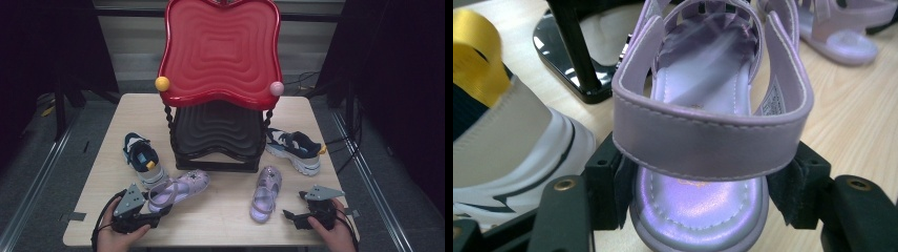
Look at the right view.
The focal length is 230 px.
Seen from the camera, point column 585, row 45 lies at a depth of 0.189 metres.
In camera coordinates, point column 597, row 52 has a depth of 0.274 metres.
In camera coordinates, point column 579, row 170 has a depth of 0.143 metres.
In this image, the depth of point column 877, row 36 is roughly 0.305 metres.
Between point column 453, row 186 and point column 831, row 103, the lens is nearest to point column 453, row 186.
